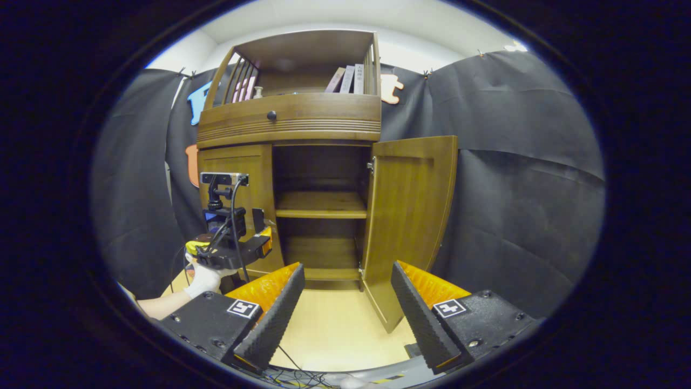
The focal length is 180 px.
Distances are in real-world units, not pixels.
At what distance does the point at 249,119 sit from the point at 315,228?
2.170 feet

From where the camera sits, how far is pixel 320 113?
1.260ft

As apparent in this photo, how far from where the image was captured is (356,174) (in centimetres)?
82.5

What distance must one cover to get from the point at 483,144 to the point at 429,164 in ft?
2.326

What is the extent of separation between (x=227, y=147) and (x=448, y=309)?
560 millimetres

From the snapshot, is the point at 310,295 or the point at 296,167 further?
the point at 296,167

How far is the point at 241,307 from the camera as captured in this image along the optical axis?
0.062 metres

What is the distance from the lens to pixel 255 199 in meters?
0.441

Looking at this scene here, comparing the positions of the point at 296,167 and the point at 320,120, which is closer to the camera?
the point at 320,120

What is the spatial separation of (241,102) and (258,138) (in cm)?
15.2

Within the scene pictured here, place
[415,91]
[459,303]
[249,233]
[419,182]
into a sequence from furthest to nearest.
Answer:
1. [415,91]
2. [249,233]
3. [419,182]
4. [459,303]

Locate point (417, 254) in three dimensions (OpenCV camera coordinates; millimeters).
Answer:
(115, 104, 251)

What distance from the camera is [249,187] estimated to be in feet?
1.407

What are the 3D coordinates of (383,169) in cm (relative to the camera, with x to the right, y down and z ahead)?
(8.4, -7.7, 38.6)

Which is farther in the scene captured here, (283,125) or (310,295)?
(310,295)

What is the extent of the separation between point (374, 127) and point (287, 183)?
0.538m

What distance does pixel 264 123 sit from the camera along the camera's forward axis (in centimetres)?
37.6

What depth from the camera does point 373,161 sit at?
16.88 inches

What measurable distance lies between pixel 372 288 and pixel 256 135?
0.606 metres

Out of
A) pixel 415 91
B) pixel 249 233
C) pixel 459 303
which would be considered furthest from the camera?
pixel 415 91

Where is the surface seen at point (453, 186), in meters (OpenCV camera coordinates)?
(0.132, -0.017, 0.183)

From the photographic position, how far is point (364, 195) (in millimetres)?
563

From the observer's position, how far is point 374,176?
1.412ft
